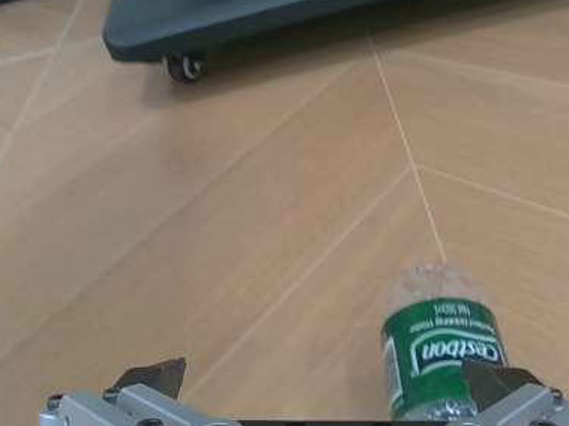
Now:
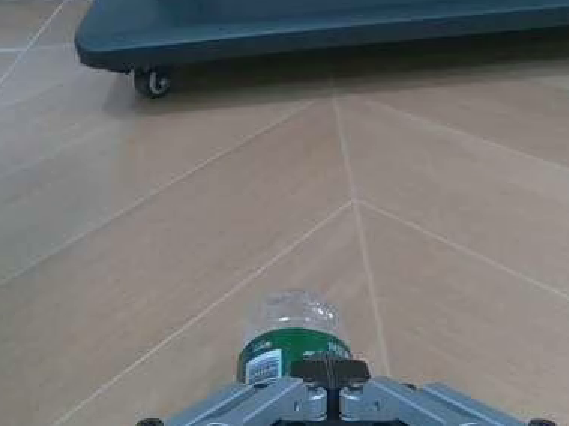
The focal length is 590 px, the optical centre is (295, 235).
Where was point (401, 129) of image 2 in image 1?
[452, 81]
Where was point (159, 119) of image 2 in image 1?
[199, 104]
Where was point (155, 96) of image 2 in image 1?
[191, 81]
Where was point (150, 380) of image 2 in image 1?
[233, 382]
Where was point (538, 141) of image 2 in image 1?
out of view
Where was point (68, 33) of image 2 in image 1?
[95, 26]
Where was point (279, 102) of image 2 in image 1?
[319, 69]
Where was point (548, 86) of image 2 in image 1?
out of view
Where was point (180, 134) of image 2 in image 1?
[223, 118]
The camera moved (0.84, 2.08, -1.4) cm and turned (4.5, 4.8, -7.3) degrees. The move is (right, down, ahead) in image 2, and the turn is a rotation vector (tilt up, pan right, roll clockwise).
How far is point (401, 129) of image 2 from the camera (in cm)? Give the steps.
In image 1: (452, 81)
Lens distortion: small
With the camera's turn undone = (452, 81) rotated by (-4.5, -4.8, 7.3) degrees = (413, 149)
Disparity in y = 149 - 129 = 20 px
Pixels from centre = 149 - 235 = -86 px
Depth = (focal length * move down - pixels from centre * move ahead) / disparity = (590 * 2.08 - (-86) * (-1.4)) / 20 = (1227.2 - 120.4) / 20 = 1106.8 / 20 = 55.3 cm
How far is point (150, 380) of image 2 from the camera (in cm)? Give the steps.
In image 1: (233, 382)
Lens distortion: small
With the camera's turn undone = (233, 382) rotated by (-4.5, -4.8, 7.3) degrees = (159, 422)
Disparity in y = 422 - 380 = 42 px
Pixels from centre = 422 - 235 = 187 px
Depth = (focal length * move down - pixels from centre * move ahead) / disparity = (590 * 2.08 - 187 * (-1.4)) / 42 = (1227.2 - (-261.8)) / 42 = 1489 / 42 = 35.5 cm
